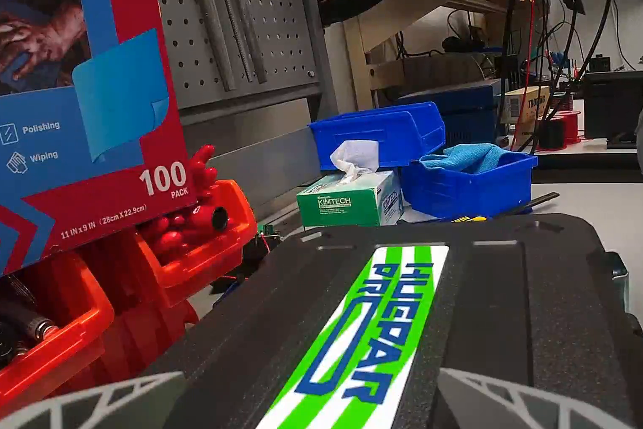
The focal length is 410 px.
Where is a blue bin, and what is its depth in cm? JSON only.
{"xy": [443, 193], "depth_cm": 55.6}
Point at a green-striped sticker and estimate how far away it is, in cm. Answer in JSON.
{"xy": [334, 408], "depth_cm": 12.7}
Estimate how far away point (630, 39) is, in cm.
160.6
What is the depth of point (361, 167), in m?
0.609
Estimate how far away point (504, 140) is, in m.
0.848
